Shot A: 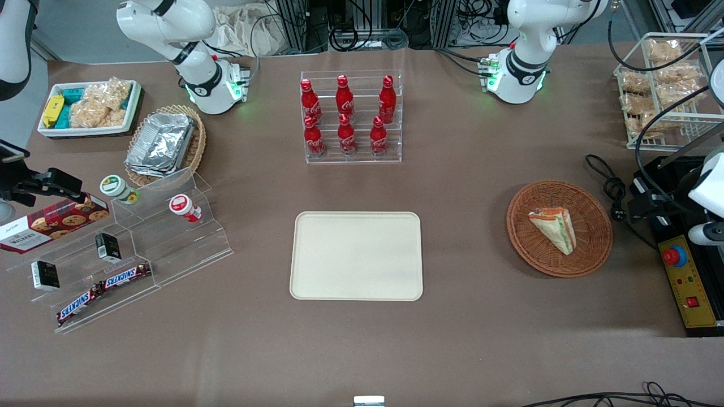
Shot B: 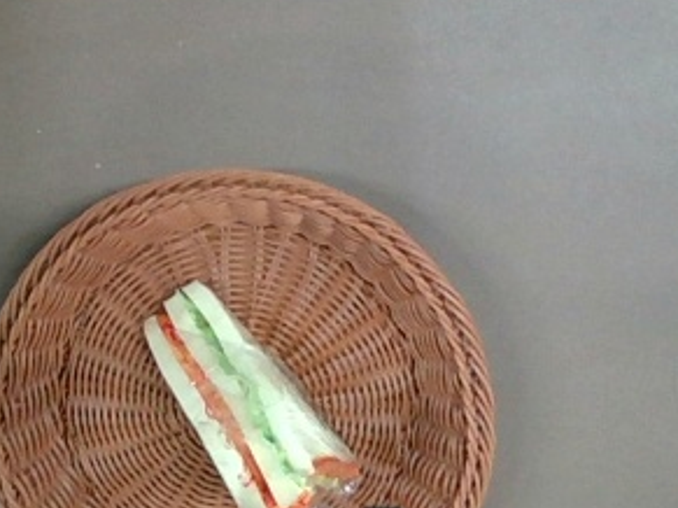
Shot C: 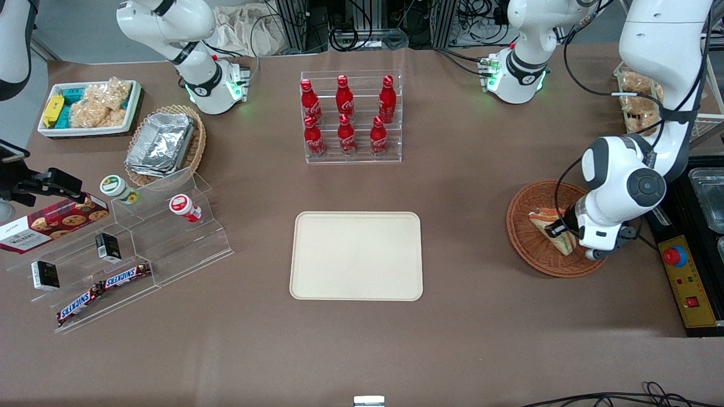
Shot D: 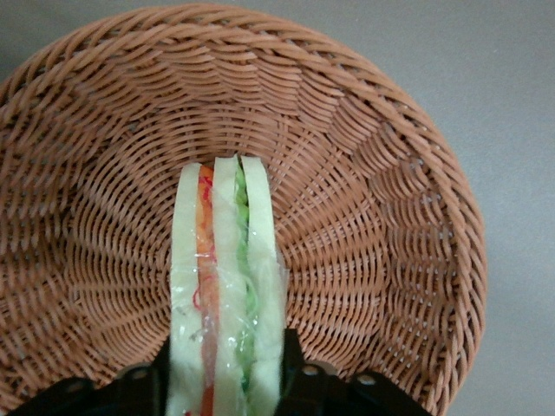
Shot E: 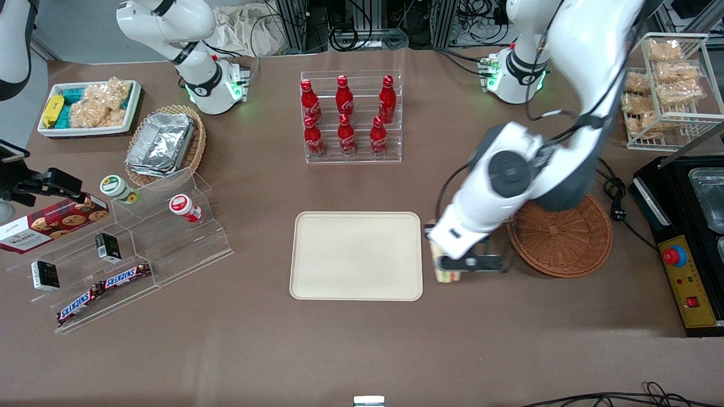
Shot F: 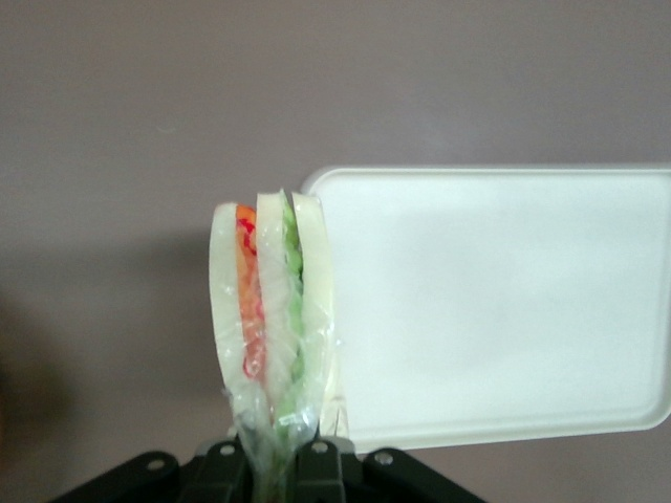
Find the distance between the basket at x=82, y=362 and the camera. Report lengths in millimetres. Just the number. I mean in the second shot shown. 546
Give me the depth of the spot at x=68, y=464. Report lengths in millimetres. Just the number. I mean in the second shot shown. 544
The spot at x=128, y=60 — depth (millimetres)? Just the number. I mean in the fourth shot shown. 165
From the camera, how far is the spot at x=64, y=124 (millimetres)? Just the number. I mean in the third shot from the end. 182
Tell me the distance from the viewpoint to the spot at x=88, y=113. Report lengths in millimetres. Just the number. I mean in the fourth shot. 185
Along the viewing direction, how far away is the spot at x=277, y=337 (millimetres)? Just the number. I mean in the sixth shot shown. 134
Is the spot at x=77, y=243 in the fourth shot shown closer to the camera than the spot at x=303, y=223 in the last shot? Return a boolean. False
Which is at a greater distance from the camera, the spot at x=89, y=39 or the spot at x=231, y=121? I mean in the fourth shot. spot at x=231, y=121
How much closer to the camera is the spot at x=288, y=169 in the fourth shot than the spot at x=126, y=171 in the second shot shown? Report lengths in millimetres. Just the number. 342
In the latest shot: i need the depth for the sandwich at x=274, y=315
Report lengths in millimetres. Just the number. 138
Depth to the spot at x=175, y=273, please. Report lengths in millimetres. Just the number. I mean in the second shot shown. 546
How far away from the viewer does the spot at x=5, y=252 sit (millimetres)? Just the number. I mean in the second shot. 550
